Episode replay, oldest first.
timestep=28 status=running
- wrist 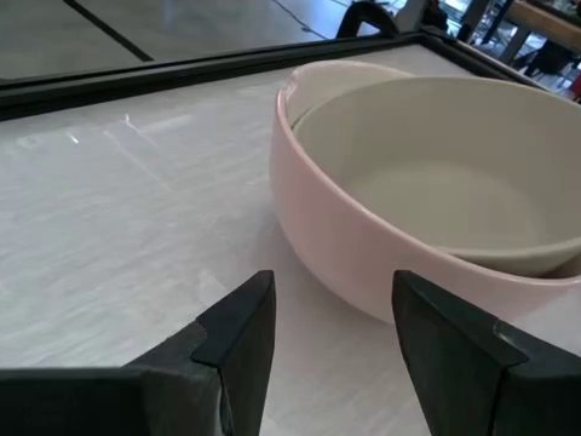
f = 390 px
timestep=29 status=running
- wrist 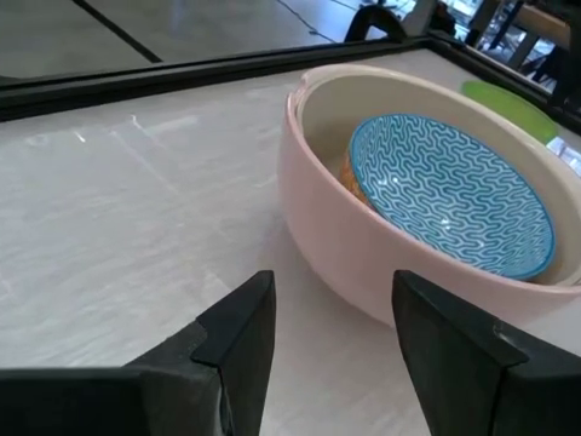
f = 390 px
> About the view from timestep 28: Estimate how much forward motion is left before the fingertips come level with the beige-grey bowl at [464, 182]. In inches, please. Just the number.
6.0
